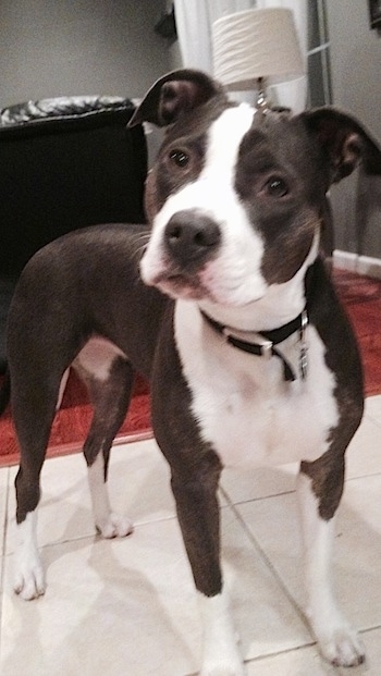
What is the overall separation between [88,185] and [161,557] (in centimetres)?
176

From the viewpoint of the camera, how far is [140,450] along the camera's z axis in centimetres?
234

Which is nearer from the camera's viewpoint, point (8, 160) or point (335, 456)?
point (335, 456)

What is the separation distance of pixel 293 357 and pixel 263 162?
0.35 m

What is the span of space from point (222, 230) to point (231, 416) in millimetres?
394

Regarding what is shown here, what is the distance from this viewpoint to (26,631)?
154 cm

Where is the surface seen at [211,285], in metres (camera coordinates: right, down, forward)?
(0.03, -0.07, 0.96)

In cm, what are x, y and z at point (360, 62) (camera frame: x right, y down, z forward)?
(95, -153, 378)

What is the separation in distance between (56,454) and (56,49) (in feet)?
18.4

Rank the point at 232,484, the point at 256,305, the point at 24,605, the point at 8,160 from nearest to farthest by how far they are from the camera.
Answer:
the point at 256,305 < the point at 24,605 < the point at 232,484 < the point at 8,160

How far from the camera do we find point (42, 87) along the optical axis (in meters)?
6.92

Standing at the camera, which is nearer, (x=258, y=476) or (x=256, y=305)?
(x=256, y=305)

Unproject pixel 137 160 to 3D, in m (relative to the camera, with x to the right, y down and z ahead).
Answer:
(-0.23, -0.76, 2.90)

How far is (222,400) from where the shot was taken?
120 cm

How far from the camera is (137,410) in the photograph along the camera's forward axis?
2643 millimetres

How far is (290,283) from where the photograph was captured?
1.14 m

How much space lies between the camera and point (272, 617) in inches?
57.7

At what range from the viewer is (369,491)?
6.24ft

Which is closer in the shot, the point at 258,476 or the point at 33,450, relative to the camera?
the point at 33,450

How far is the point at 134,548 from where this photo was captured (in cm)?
181

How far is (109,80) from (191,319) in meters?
6.37

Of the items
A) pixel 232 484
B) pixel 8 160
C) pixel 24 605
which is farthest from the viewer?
pixel 8 160

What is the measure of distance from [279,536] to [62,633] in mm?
587
